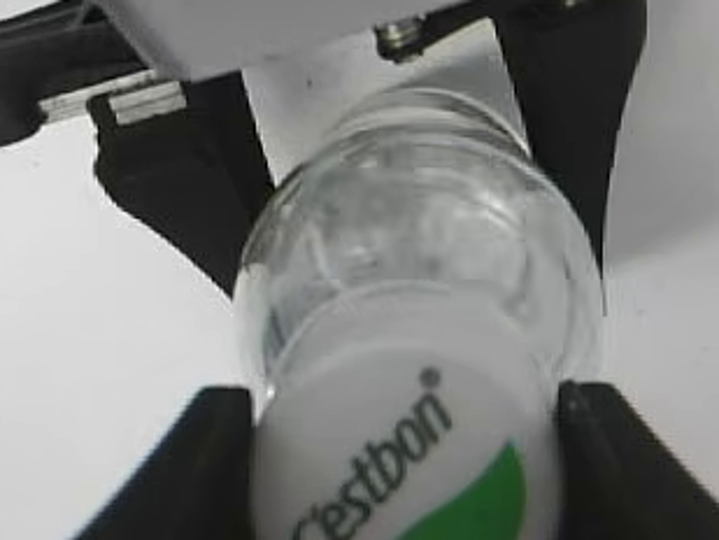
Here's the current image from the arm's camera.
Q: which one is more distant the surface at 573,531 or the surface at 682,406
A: surface at 682,406
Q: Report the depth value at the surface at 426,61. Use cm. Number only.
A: 27.0
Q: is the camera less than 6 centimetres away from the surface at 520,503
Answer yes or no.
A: No.
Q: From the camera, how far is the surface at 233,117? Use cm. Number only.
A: 21.8
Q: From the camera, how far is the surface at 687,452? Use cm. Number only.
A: 28.8
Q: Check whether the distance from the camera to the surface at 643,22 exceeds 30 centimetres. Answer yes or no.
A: No.
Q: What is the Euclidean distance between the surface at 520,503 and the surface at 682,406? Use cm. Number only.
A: 19.2
